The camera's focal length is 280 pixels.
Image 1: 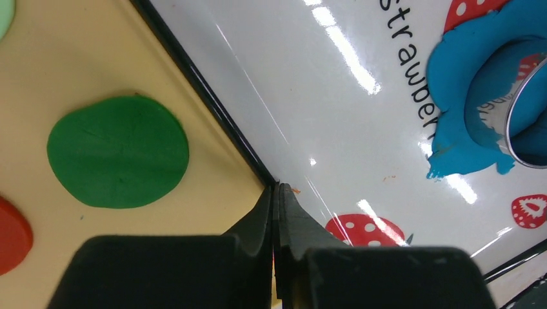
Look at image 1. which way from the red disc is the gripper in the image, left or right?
Right
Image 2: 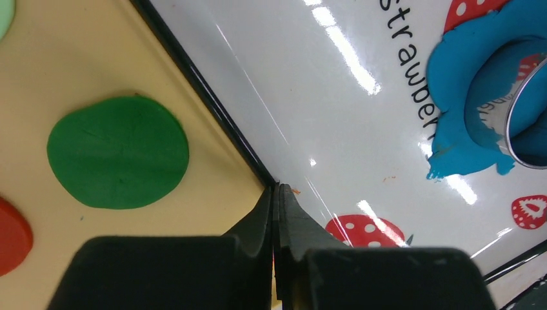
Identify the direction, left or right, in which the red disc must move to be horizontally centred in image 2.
Right
